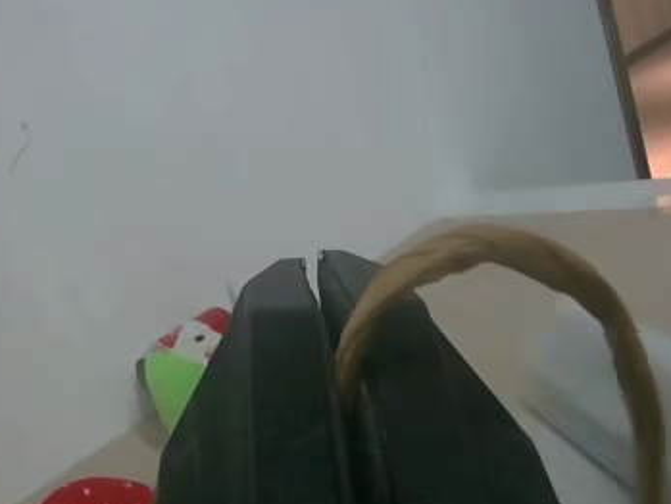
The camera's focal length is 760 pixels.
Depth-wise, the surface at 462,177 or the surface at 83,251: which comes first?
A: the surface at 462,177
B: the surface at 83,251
B
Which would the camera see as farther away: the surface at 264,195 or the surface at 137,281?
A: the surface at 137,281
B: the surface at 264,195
B
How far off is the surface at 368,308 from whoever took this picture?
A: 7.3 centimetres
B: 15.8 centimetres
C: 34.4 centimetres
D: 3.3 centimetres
A
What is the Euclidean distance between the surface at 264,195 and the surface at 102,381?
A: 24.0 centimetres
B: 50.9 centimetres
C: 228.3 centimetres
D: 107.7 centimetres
A
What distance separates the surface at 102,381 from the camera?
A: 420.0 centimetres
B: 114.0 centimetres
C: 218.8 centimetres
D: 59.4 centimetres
D
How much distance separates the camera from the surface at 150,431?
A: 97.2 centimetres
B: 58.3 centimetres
B
